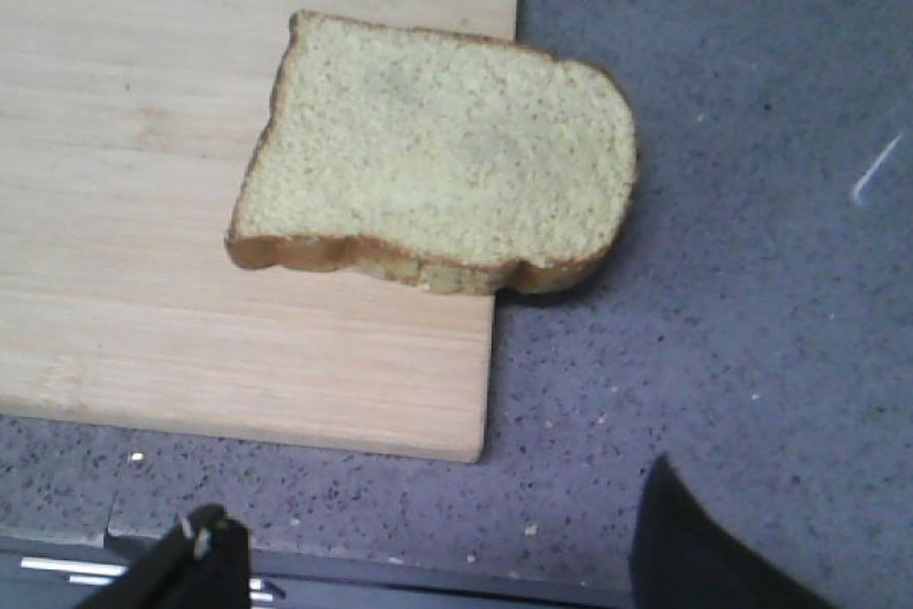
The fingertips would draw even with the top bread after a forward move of 19 cm.
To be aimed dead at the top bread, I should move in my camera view up.
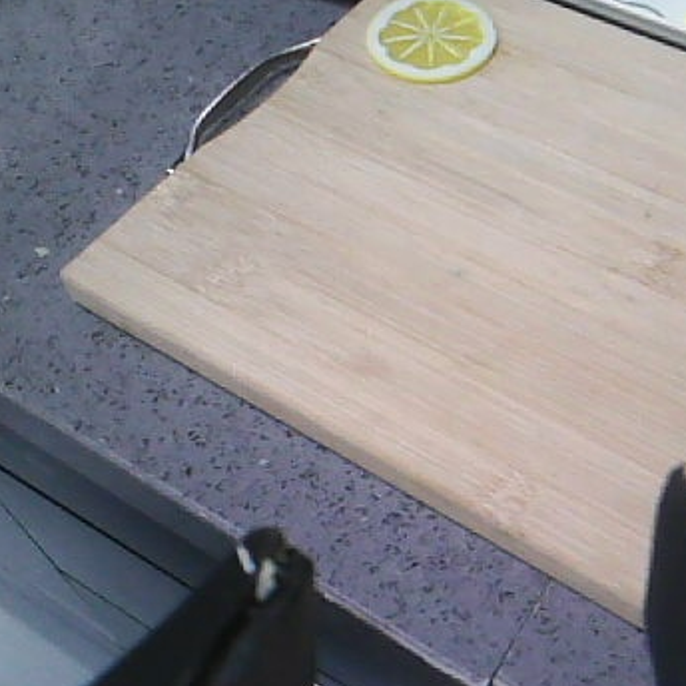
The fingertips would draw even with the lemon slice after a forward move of 35 cm.
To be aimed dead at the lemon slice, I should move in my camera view up.
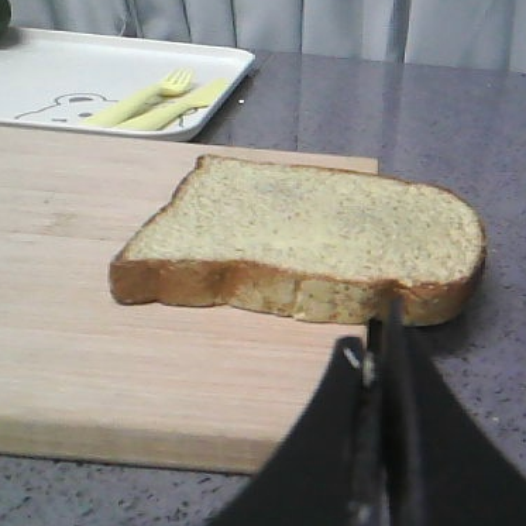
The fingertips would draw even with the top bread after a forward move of 16 cm.
